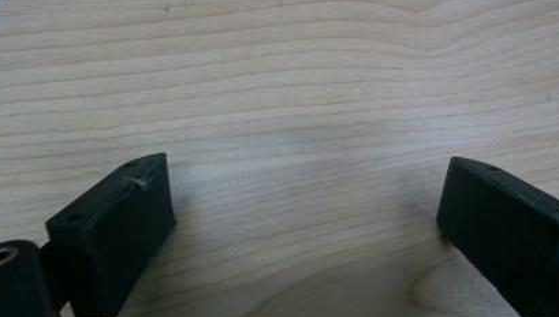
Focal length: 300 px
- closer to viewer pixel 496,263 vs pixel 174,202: Pixel 496,263
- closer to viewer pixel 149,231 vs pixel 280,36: Pixel 149,231
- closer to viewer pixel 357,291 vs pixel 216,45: Pixel 357,291
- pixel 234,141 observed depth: 111 mm
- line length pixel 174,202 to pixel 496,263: 92 mm
